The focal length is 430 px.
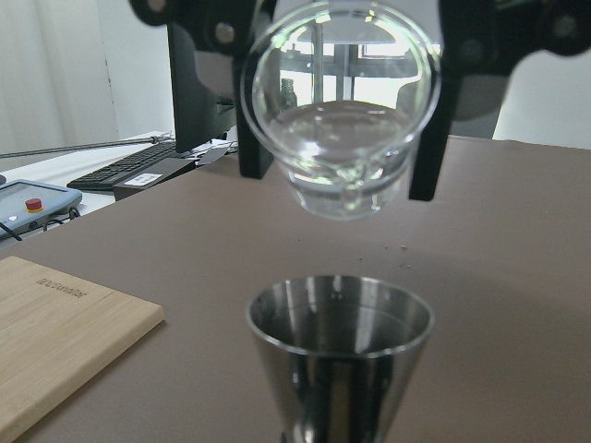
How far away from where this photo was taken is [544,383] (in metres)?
0.357

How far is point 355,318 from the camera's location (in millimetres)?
125

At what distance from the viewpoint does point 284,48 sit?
11.4 centimetres

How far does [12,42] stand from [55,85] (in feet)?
0.940

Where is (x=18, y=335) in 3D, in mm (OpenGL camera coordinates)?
(-251, -101, -388)

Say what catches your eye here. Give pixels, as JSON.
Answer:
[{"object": "clear glass", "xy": [342, 119]}]

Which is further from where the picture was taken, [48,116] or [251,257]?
[48,116]

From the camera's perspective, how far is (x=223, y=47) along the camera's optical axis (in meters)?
0.115

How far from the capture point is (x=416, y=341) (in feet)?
0.318

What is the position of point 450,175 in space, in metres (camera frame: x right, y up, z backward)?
(0.312, 0.098, -0.870)

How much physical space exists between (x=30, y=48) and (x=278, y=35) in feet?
8.642

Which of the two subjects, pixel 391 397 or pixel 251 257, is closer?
pixel 391 397

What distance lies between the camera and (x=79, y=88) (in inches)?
88.15

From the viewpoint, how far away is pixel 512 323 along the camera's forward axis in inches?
16.97

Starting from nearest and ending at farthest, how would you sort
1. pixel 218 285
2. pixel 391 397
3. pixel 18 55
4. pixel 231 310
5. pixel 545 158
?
pixel 391 397 → pixel 231 310 → pixel 218 285 → pixel 545 158 → pixel 18 55

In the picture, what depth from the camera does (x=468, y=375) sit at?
14.43 inches

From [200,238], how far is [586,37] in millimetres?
556

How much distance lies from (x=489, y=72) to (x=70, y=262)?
1.828ft
